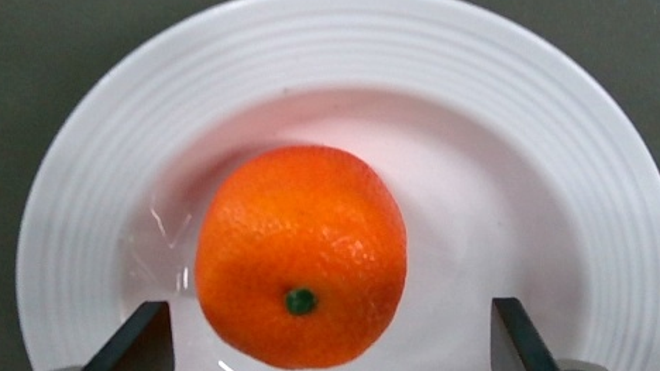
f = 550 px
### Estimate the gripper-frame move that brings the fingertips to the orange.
About 0.7 cm to the left, 3.0 cm up and 1.8 cm back.

